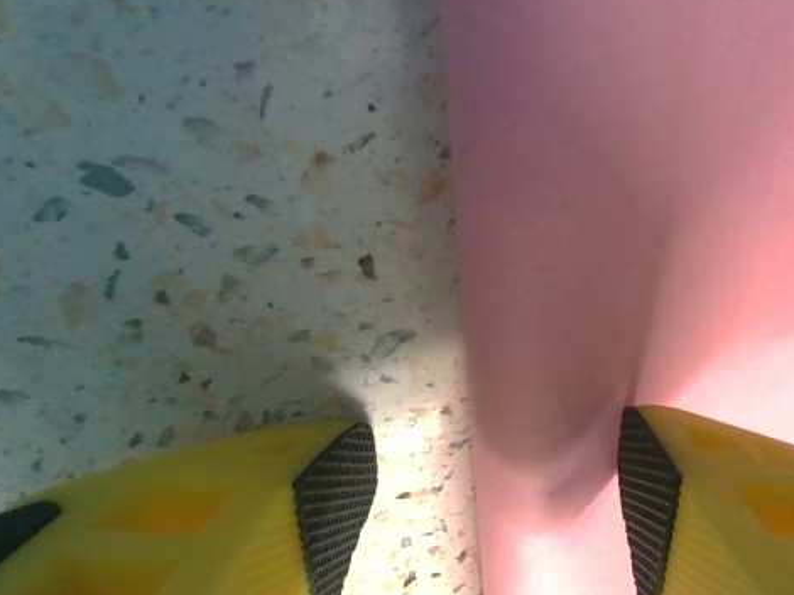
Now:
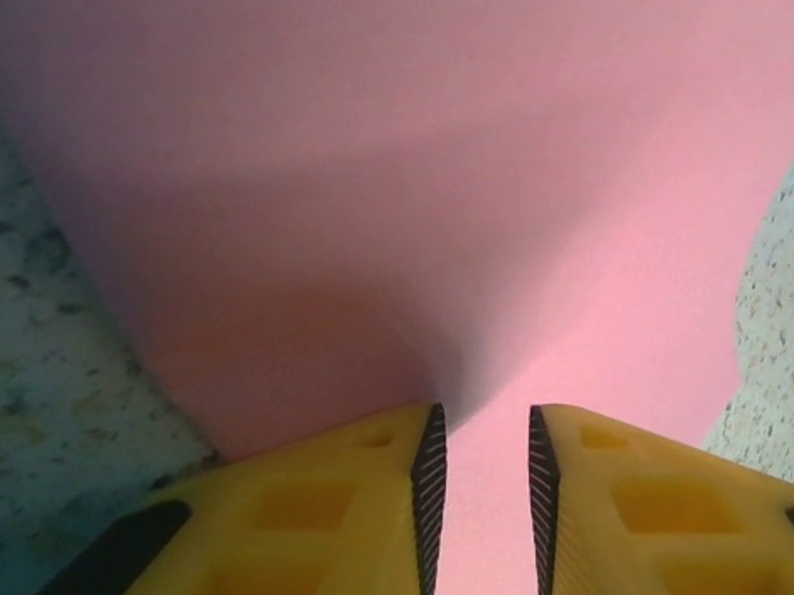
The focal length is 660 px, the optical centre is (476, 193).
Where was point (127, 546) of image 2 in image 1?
on the gripper
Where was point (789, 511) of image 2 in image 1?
on the gripper
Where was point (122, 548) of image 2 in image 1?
on the gripper
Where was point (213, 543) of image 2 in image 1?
on the gripper
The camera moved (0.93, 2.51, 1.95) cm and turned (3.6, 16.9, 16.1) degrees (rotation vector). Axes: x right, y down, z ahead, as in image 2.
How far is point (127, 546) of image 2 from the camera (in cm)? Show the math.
Match in image 1: it moves with the camera, so can't triangulate
Depth ≈ 5.6 cm
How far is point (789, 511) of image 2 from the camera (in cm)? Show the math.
Match in image 1: it moves with the camera, so can't triangulate
Depth ≈ 6.1 cm
